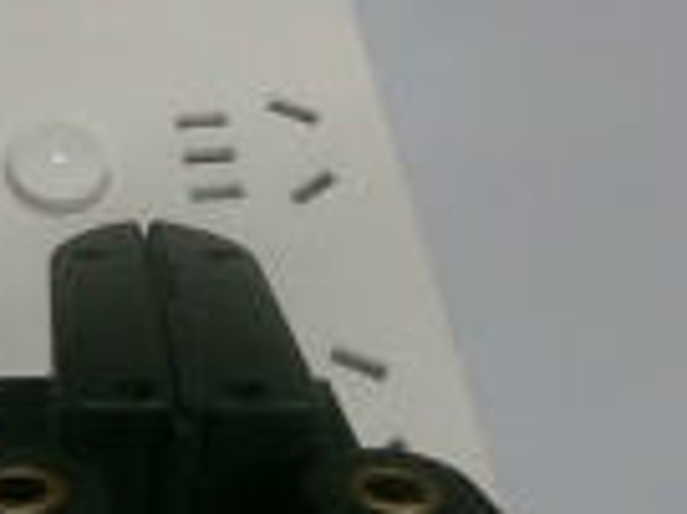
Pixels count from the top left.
**Question:** Is the camera more than 0.3 m away from the white power strip located at (160, 38)?
**Answer:** no

**Question:** Is the camera more than 0.1 m away from point (684, 236)?
**Answer:** yes

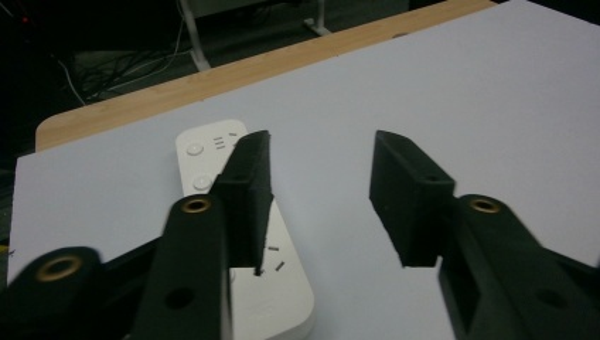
**Question:** Is the camera more than 0.2 m away from the power strip located at (207, 163)?
**Answer:** yes

**Question:** Is the camera more than 0.5 m away from point (37, 60)?
**Answer:** yes

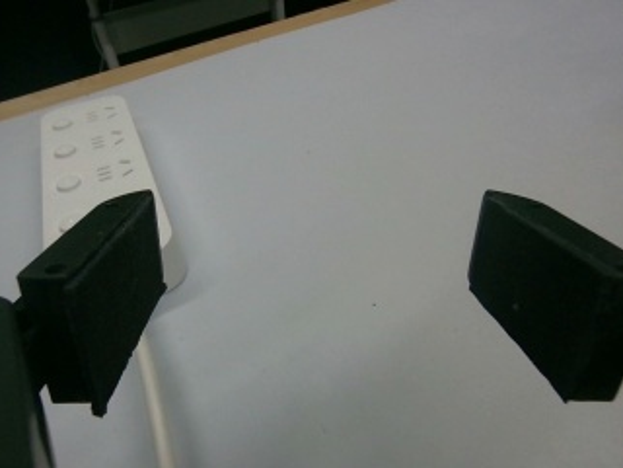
**Question:** Is the camera more than 0.6 m away from the strip located at (100, 180)?
**Answer:** no

**Question:** Is the camera more than 0.3 m away from point (491, 379)?
**Answer:** no

